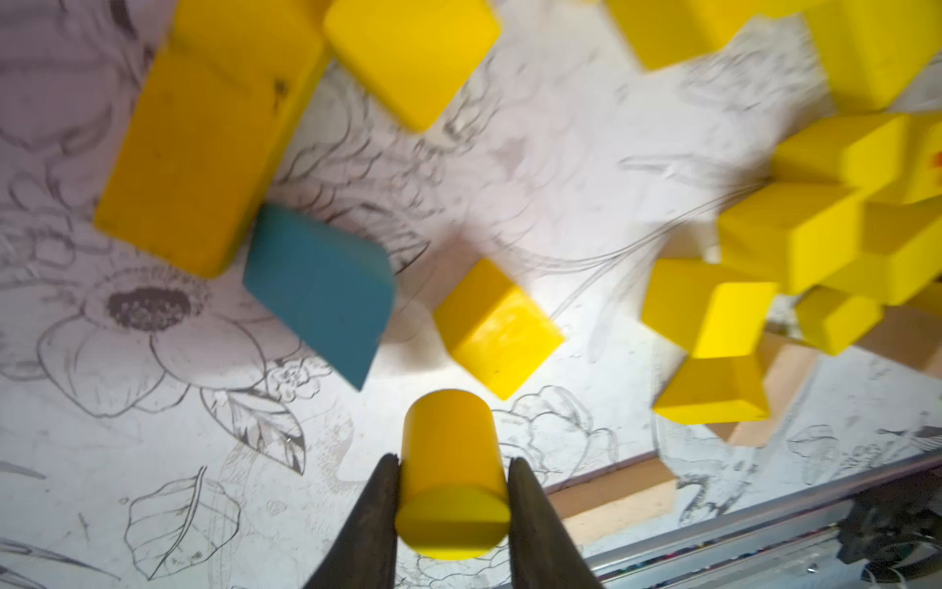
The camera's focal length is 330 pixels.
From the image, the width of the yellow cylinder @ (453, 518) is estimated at 3 cm.
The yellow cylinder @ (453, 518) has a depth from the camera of 8 cm.
